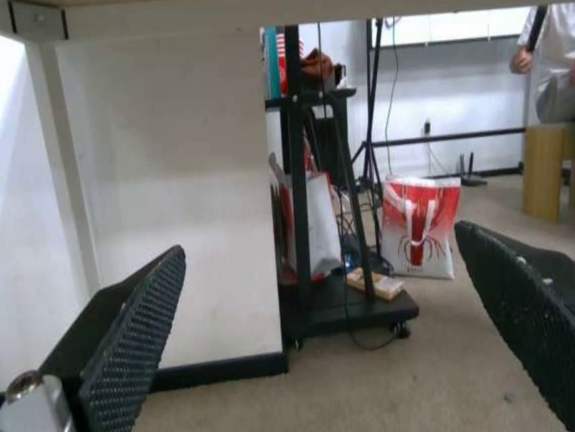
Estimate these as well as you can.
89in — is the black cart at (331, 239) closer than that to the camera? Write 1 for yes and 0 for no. 1
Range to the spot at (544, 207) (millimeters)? Maybe 1840mm.
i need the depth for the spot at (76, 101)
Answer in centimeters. 75cm from the camera.
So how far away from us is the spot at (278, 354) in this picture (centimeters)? That's 90cm.
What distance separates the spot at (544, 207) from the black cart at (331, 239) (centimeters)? About 152cm apart.
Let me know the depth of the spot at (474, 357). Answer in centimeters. 89cm from the camera.
